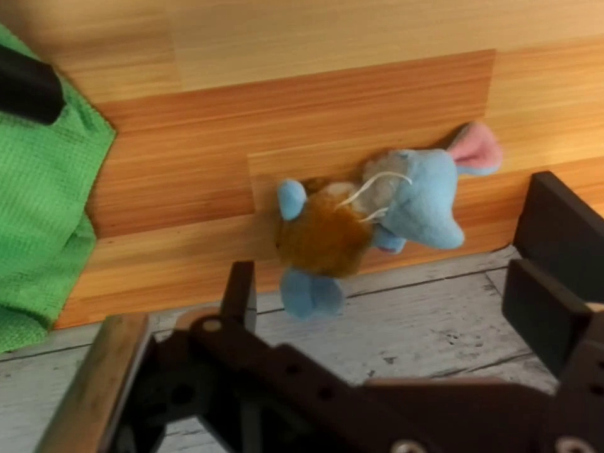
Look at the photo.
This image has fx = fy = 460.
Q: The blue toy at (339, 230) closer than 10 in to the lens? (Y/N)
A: Y
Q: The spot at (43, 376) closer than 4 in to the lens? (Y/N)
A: N
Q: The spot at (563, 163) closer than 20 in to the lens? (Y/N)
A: Y
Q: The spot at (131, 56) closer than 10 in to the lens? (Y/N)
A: Y
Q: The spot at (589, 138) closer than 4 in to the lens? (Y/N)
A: N
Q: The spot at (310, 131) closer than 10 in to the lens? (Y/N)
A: Y
